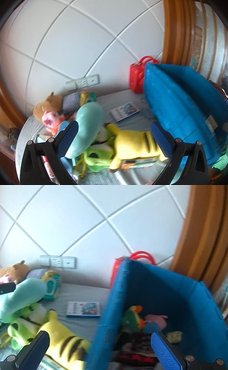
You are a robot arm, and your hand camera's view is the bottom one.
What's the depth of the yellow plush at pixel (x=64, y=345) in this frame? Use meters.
roughly 0.331 meters

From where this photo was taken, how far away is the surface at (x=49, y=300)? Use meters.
roughly 0.622 meters

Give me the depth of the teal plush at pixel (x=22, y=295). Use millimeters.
roughly 361 millimeters

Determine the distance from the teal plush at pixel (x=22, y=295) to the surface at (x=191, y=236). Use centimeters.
roughly 83.1 centimeters

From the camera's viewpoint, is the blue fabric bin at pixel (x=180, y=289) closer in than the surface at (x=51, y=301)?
yep

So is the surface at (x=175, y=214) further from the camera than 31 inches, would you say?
nope

